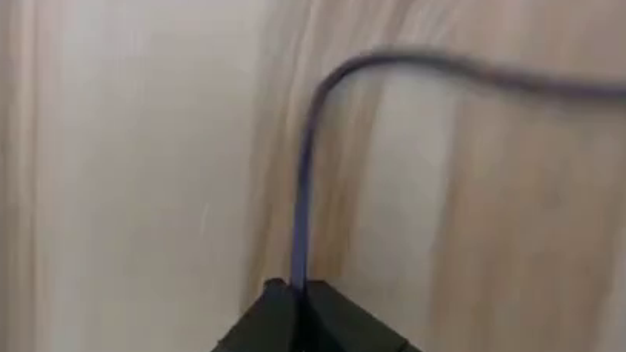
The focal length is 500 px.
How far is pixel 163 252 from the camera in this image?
0.110 metres

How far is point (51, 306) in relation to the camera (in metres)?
0.107

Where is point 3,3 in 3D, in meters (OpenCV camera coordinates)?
(-0.067, -0.037, 0.103)

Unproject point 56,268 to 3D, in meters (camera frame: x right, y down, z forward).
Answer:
(-0.059, 0.021, 0.107)

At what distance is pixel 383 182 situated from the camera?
0.382 feet

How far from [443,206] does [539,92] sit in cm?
3.3

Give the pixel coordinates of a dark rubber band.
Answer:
[305,163]

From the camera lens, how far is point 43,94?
0.105 m

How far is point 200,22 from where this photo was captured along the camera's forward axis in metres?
0.109

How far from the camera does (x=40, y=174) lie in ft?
0.347

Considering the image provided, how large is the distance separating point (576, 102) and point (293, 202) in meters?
0.068

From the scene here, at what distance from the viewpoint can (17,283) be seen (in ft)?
0.348

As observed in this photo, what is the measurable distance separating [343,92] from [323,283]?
4.2 centimetres

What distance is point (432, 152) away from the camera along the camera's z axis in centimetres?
11.8

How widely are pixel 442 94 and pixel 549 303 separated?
56mm
